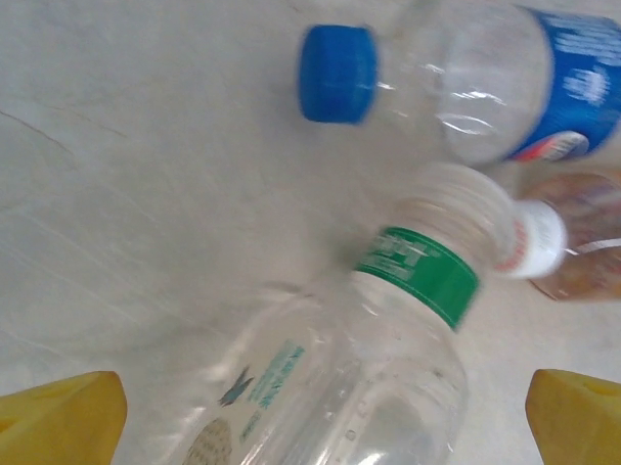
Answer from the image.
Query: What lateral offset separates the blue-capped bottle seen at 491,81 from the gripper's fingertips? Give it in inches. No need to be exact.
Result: 2 inches right
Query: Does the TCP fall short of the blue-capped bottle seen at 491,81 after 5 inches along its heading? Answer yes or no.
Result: no
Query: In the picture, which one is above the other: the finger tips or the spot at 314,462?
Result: the finger tips
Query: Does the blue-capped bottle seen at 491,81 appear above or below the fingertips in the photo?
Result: above
